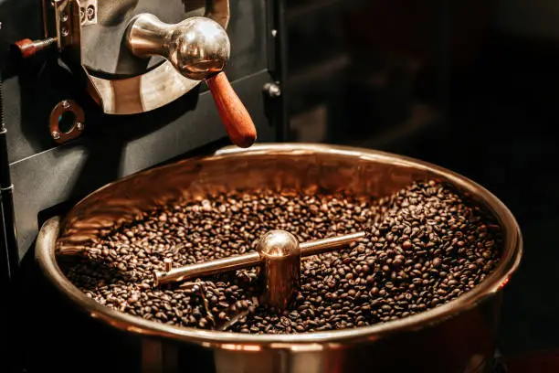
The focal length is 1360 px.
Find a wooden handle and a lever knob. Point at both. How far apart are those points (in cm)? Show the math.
Wooden handle: at (232, 111), depth ≈ 159.1 cm
Lever knob: at (195, 63), depth ≈ 154.5 cm
Offset across the image ≈ 6.6 cm
Depth offset = 159.1 − 154.5 = 4.6 cm
Distance = √(offset across the image² + depth offset²) = √(6.6² + 4.6²) = 8.0 cm
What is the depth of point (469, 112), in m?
2.037
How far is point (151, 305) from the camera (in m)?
1.509
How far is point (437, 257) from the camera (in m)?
1.603
